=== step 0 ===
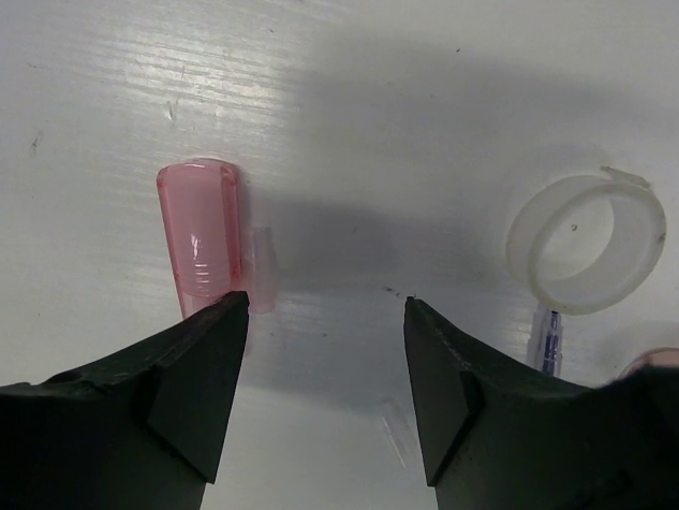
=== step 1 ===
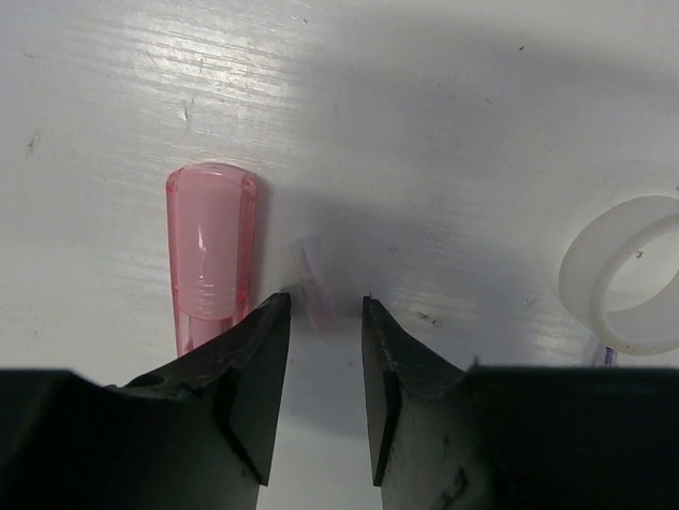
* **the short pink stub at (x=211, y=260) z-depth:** 13.3 centimeters
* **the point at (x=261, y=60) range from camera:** 12.4 centimeters
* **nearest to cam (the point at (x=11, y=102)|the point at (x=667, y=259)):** the point at (x=11, y=102)
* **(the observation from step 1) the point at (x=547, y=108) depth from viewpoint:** 12.9 centimeters
